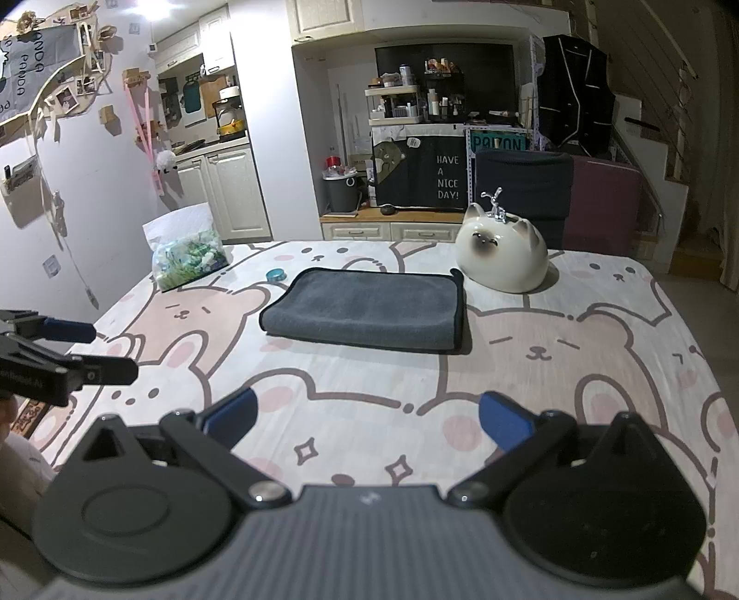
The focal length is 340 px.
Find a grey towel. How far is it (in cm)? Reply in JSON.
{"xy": [398, 311], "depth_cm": 51.8}
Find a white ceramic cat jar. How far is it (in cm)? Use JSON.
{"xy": [501, 250], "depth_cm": 51.4}
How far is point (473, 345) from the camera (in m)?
0.458
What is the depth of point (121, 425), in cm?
7.1
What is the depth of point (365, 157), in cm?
247.2
